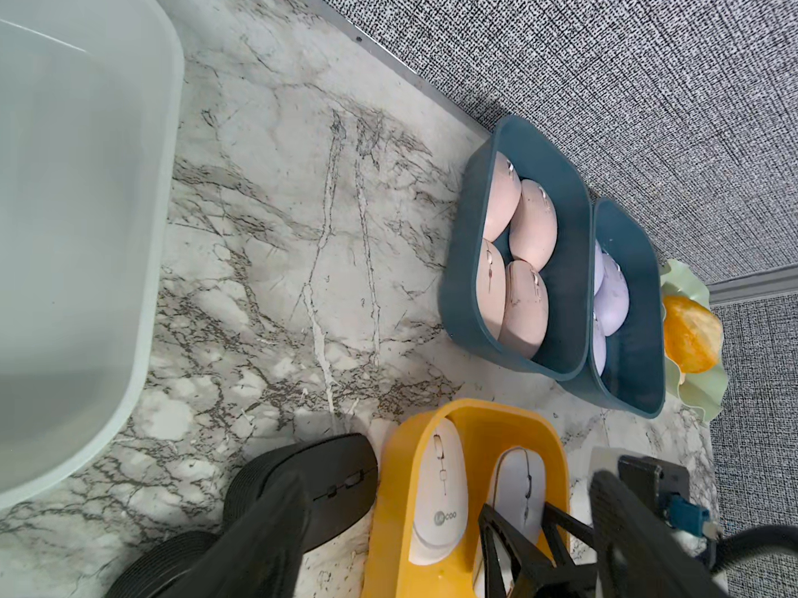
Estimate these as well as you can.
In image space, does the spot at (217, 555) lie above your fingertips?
no
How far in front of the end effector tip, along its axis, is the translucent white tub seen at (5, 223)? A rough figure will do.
12 cm
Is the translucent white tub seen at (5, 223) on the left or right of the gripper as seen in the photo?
left
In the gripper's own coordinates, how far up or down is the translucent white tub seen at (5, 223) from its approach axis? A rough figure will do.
2 cm up
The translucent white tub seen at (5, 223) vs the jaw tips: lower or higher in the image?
higher
